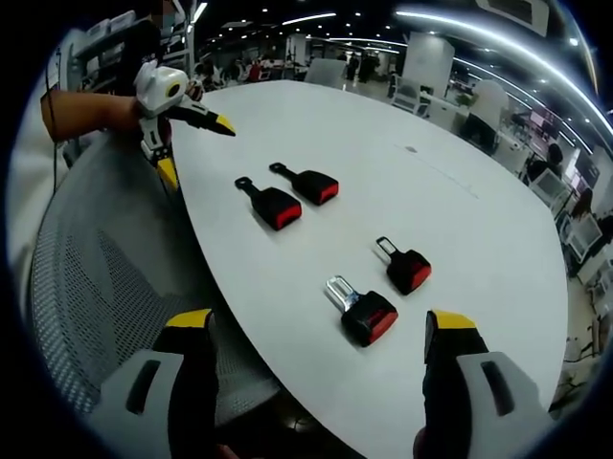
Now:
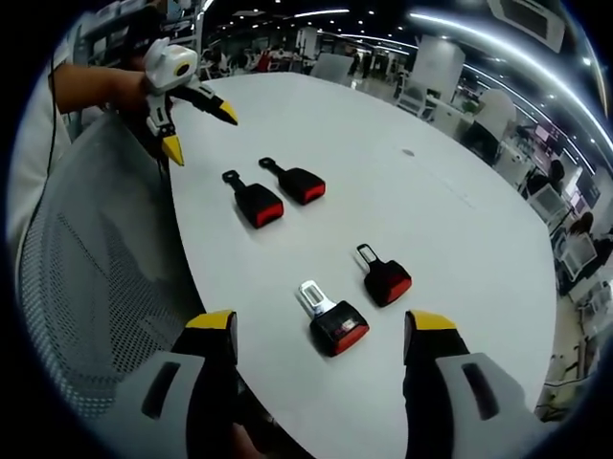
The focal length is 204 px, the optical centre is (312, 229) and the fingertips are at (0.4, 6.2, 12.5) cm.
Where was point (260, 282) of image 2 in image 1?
[286, 281]
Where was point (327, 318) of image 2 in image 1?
[358, 309]
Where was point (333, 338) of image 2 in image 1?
[367, 326]
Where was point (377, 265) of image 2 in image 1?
[397, 255]
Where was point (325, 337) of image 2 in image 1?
[358, 326]
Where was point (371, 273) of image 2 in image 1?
[392, 264]
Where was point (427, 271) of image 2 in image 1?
[444, 259]
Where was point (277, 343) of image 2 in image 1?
[310, 339]
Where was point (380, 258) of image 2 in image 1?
[399, 249]
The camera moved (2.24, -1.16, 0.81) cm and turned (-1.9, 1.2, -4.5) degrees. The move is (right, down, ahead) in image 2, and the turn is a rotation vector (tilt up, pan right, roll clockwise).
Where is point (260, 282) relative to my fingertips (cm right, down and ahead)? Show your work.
Match in image 1: (286, 281)
Lens distortion: too large to triangulate
Estimated depth ≈ 23.8 cm
Right of the camera ≈ -6.4 cm
Down from the camera ≈ 6.5 cm
Offset = (right, down, depth) − fingertips = (-6.4, 6.5, 23.8) − (0.4, 6.2, 12.5) = (-6.8, 0.3, 11.3) cm
Would the fingertips close on that exact spot? no
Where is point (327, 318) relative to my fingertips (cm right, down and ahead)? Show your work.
Match in image 1: (358, 309)
Lens distortion: too large to triangulate
Estimated depth ≈ 19.6 cm
Right of the camera ≈ 1.5 cm
Down from the camera ≈ 9.3 cm
Offset = (right, down, depth) − fingertips = (1.5, 9.3, 19.6) − (0.4, 6.2, 12.5) = (1.1, 3.1, 7.1) cm
Would the fingertips close on that exact spot? no
